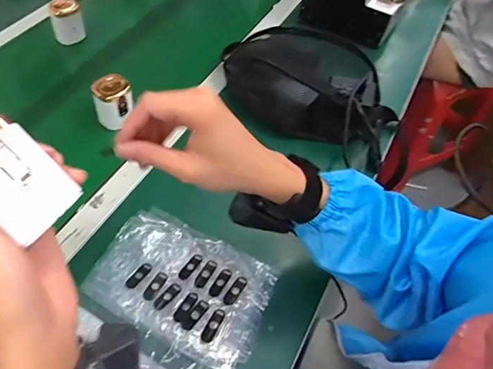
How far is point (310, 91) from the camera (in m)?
0.676
